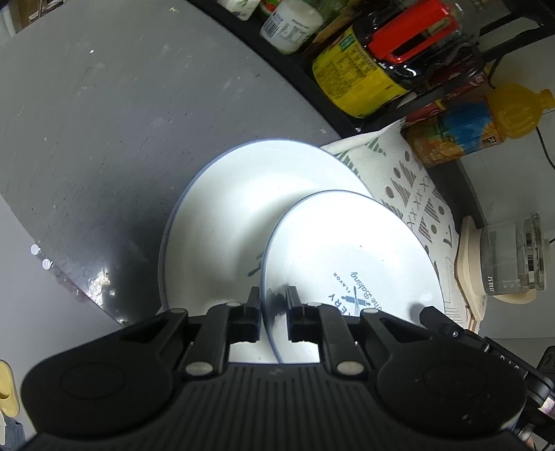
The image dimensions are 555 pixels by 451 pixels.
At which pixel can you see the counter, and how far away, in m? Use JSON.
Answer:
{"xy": [87, 139], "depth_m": 0.159}

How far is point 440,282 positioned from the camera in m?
0.363

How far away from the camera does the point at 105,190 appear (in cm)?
16.5

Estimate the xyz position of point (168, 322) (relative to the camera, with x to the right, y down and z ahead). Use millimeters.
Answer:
(-37, 32, 81)

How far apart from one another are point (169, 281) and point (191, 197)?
50mm

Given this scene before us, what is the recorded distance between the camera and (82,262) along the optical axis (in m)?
0.149

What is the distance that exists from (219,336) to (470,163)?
0.548 metres

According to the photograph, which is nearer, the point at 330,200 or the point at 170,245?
the point at 170,245

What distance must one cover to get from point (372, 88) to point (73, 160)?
0.284 metres

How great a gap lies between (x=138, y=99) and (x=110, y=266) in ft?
0.476

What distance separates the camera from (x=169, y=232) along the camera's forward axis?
136 millimetres

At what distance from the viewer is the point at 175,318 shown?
0.084 m

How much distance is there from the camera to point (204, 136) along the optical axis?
0.211m

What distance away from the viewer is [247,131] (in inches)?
9.16

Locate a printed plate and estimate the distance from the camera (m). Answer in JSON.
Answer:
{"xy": [354, 257], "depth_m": 0.192}

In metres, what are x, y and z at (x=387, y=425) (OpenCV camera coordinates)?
(0.023, 0.040, 0.038)

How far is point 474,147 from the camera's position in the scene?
0.960 feet

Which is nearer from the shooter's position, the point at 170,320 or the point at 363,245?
the point at 170,320

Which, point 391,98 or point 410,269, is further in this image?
point 391,98
